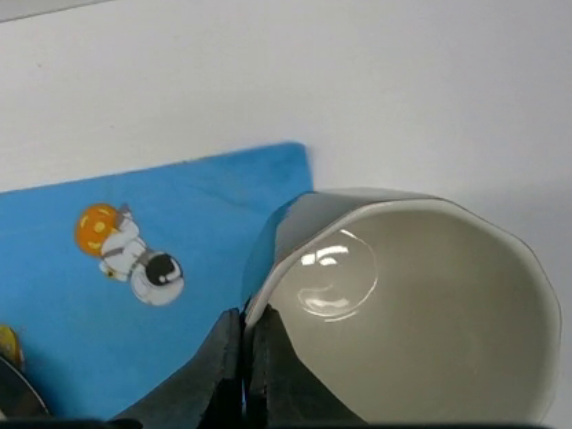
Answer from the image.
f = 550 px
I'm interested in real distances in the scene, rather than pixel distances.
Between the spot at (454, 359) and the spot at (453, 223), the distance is 46 mm.
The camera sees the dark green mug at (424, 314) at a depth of 191 mm.
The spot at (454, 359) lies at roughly 182 mm from the camera.
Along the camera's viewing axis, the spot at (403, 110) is 370 mm out.
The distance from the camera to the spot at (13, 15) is 391 mm.
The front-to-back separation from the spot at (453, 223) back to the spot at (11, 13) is 207 mm.
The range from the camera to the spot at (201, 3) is 385 mm.
